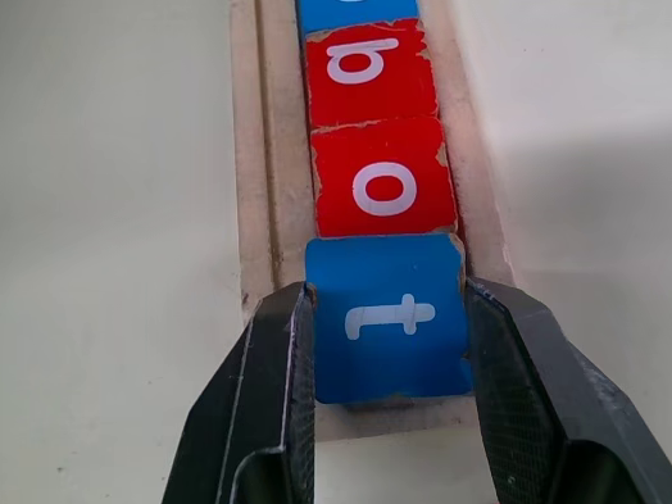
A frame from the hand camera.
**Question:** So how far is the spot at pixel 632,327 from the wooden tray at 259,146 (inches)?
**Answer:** about 3.9 in

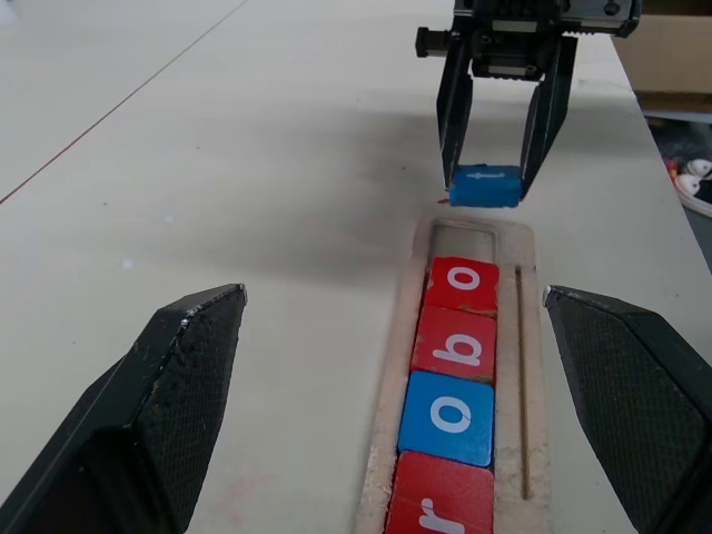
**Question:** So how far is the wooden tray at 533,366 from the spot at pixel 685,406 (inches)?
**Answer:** about 4.2 in

